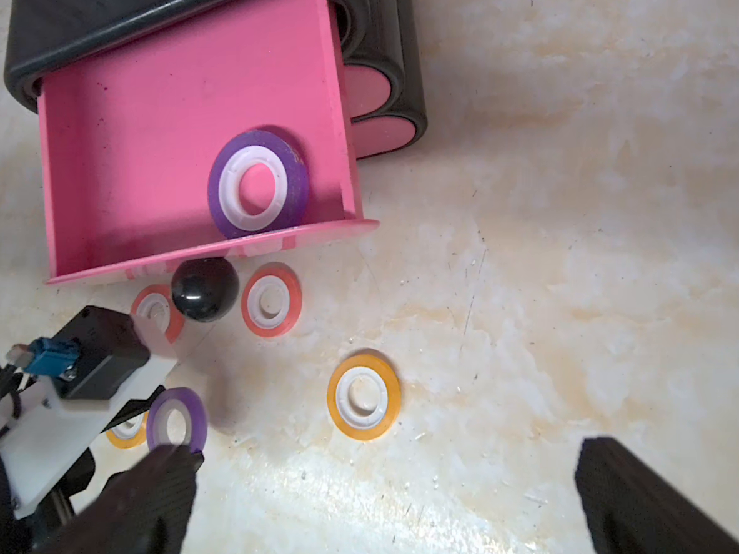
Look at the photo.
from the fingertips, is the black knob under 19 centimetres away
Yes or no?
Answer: yes
